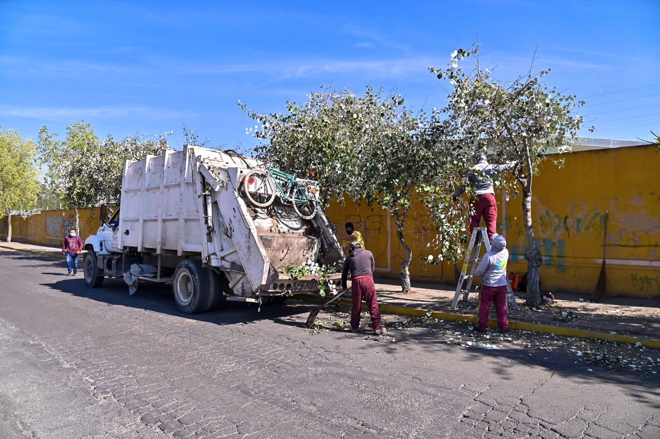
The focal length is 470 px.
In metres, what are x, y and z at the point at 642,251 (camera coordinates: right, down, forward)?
(6.13, 0.64, 9.24)

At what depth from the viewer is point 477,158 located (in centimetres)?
860

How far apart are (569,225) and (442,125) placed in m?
3.81

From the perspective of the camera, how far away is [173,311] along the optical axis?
9.20 metres

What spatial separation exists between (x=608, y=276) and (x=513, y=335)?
381cm

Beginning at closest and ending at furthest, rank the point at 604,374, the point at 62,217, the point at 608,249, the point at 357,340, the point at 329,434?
1. the point at 329,434
2. the point at 604,374
3. the point at 357,340
4. the point at 608,249
5. the point at 62,217

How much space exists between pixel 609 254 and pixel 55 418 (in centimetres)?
983

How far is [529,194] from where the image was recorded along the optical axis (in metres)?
8.62

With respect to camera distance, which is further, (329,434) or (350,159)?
(350,159)

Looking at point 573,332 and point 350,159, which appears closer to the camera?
point 573,332

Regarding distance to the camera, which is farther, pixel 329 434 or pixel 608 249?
pixel 608 249

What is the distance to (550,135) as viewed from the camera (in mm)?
8430

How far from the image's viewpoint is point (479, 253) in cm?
875

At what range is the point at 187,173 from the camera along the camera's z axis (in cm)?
891

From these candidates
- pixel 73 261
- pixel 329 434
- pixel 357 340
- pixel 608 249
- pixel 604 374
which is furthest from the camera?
pixel 73 261

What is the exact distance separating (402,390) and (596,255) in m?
6.92

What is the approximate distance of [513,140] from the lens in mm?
8344

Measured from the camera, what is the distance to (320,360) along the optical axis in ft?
19.4

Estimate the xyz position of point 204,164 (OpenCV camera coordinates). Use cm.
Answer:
(-227, -100, 851)

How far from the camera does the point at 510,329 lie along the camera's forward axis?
24.5 feet

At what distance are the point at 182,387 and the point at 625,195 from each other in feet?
29.7

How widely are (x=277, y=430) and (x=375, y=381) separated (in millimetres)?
1507

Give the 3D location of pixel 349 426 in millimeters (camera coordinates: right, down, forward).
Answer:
(162, 1756, 3988)
